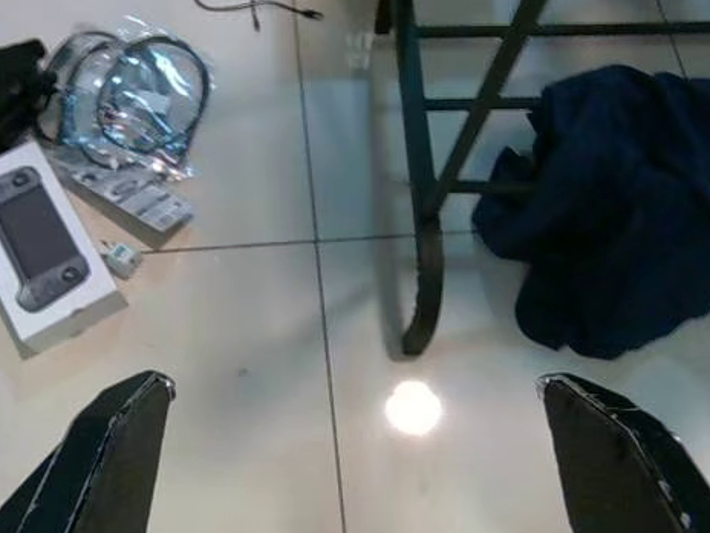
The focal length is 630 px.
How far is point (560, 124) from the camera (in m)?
0.712
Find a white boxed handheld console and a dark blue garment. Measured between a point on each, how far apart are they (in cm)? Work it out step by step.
White boxed handheld console: pixel (52, 284), depth ≈ 72.8 cm
Dark blue garment: pixel (667, 176), depth ≈ 71.3 cm
Difference across the image ≈ 72.0 cm
Depth difference = 72.8 − 71.3 = 1.5 cm
Straight-line distance = √(difference across the image² + depth difference²) = √(72.0² + 1.5²) = 72.0 cm
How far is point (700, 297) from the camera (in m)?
0.752
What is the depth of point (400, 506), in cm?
71.0
